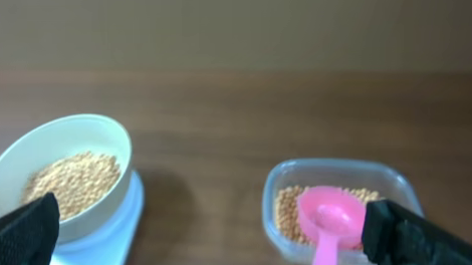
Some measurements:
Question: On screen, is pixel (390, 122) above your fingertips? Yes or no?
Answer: Yes.

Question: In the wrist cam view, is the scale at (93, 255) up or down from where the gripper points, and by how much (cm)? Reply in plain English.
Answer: Moving 25.2 cm down aligns it.

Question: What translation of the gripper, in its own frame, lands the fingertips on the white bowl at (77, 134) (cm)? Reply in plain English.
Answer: Move 19.5 cm left, 16.5 cm down and 31.4 cm forward.

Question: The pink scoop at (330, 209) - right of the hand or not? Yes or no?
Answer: Yes

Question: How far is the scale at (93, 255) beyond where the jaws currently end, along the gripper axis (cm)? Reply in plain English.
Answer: Around 19.0 cm to go.

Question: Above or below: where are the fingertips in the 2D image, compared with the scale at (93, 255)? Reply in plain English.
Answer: The fingertips appear above the scale at (93, 255) in the 2D image.

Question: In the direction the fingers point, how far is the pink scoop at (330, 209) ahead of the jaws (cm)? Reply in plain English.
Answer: Around 21.9 cm to go.

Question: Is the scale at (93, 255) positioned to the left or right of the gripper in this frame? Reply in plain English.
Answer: Confirmed: left.

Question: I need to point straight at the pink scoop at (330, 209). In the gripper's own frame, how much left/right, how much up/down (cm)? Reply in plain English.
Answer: The sideways and vertical offset from the gripper's axis to the pink scoop at (330, 209) is 13.2 cm right and 20.9 cm down.

